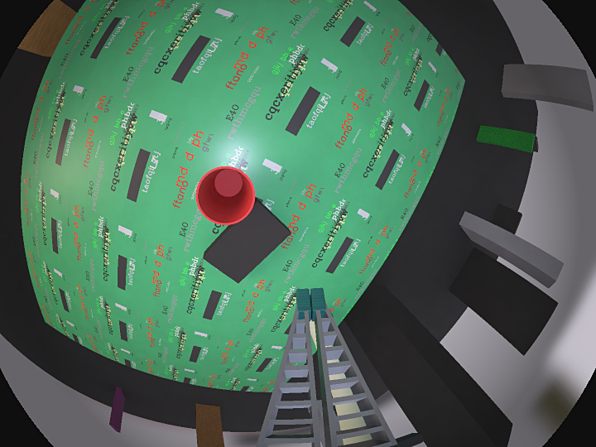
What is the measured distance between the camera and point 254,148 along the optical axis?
349 millimetres

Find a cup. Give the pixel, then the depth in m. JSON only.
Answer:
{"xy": [225, 195], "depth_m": 0.362}

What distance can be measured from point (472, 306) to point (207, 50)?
9.708 ft

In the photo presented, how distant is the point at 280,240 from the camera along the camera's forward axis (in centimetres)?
39.9

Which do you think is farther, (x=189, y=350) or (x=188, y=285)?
(x=189, y=350)

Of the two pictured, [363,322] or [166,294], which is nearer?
[166,294]

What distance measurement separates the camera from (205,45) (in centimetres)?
24.7

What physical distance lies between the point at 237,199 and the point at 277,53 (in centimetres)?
28.7

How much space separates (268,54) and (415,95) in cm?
36.4

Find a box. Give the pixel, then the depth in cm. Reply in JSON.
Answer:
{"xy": [247, 242], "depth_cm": 38.1}

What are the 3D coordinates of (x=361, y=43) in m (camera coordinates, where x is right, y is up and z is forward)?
(0.138, 0.392, 0.312)

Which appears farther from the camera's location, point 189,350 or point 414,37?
point 189,350

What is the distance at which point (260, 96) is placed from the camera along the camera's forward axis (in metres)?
0.316

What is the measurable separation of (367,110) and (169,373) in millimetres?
1011

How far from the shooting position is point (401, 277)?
159.9 cm

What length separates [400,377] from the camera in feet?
2.563

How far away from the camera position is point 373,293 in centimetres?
128.7

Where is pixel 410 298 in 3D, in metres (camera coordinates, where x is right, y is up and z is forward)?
(1.157, -0.767, 1.797)

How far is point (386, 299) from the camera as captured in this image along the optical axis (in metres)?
1.288
